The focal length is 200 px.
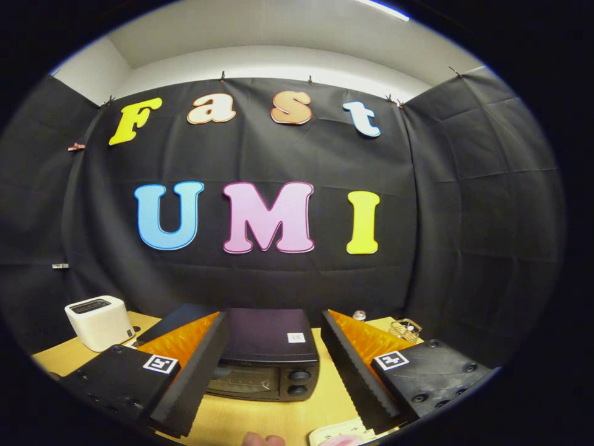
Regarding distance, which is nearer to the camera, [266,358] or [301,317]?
[266,358]

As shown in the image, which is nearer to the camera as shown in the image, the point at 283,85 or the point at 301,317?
the point at 301,317

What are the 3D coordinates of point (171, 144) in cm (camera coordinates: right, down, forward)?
(-54.0, -41.1, 71.0)

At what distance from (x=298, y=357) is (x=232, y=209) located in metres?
0.634

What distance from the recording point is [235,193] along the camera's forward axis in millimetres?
751

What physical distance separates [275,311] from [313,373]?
218 mm

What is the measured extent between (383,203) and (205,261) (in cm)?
82.1

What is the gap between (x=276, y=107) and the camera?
32.58 inches

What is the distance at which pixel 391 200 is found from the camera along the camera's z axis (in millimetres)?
895

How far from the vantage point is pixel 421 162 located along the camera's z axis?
90.7 cm

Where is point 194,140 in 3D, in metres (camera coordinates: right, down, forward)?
(-0.432, -0.420, 0.735)

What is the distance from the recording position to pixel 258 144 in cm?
79.1

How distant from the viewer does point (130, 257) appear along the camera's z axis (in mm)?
630

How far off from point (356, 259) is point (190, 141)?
92.8 cm

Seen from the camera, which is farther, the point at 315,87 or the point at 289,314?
the point at 315,87

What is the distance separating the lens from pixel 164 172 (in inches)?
27.48

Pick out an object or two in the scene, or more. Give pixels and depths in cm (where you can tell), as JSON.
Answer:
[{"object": "blocky dark mount", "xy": [117, 377]}, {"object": "small square black-and-white marker tag", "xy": [161, 363], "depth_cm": 5.1}]

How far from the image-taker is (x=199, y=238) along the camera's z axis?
2.326 feet
